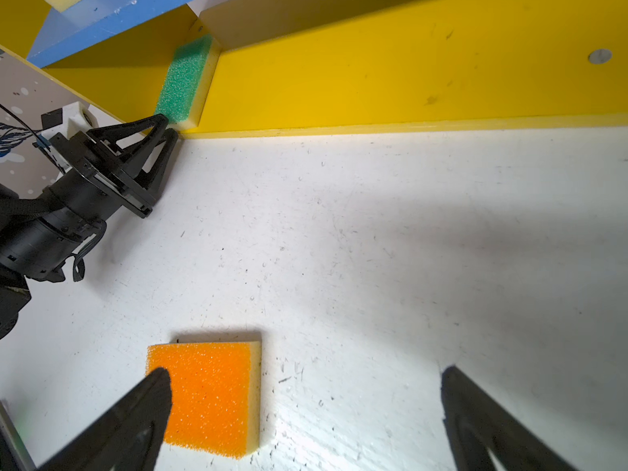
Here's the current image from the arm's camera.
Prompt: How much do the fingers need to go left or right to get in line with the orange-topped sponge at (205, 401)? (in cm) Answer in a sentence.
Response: Measured left/right from the fingertips, the orange-topped sponge at (205, 401) sits 7.6 centimetres left.

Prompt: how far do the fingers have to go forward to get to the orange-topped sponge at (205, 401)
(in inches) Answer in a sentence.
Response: Along where the gripper points, the separation between its tips and the orange-topped sponge at (205, 401) is 2.7 inches.

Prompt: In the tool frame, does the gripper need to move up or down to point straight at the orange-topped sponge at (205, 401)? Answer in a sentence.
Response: To aim directly at the orange-topped sponge at (205, 401), the end effector must shift, in its own frame, down.

